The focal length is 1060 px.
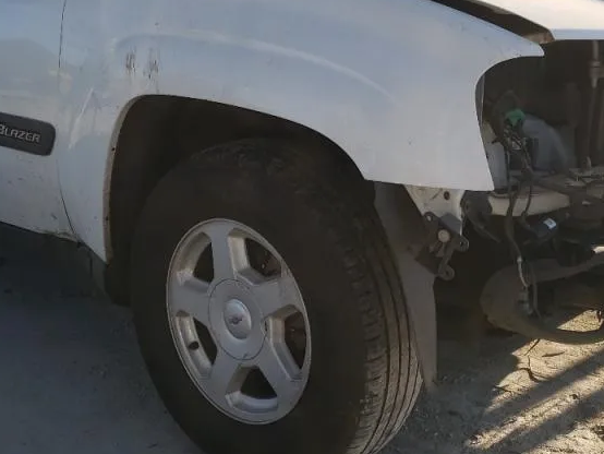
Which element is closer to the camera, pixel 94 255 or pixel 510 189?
pixel 510 189

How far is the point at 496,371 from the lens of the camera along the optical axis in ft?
10.9

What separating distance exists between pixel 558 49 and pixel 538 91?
0.11 meters

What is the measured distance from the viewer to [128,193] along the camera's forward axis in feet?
9.56

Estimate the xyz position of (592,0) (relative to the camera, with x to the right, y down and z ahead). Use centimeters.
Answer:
(67, -52, 245)

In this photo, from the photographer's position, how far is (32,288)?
410cm

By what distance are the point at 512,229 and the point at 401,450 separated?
823 mm

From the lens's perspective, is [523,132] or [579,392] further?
[579,392]

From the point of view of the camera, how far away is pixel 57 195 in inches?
120

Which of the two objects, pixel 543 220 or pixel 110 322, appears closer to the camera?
pixel 543 220

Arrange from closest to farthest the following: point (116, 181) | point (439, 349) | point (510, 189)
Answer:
point (510, 189) → point (116, 181) → point (439, 349)

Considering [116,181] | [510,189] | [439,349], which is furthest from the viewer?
[439,349]

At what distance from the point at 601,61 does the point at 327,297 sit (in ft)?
2.72

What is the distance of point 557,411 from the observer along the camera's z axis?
310 cm

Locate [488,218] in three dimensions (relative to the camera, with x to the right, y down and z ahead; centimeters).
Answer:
(41, -2, 240)

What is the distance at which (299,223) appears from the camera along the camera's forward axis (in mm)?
2450

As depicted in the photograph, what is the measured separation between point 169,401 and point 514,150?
1186 mm

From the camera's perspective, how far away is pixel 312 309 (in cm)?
250

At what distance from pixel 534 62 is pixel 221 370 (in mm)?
1105

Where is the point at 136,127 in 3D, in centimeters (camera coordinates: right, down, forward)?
(-45, -27, 282)

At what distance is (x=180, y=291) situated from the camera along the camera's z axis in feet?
9.19

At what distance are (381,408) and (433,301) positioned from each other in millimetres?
277

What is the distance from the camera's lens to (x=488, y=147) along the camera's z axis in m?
2.33
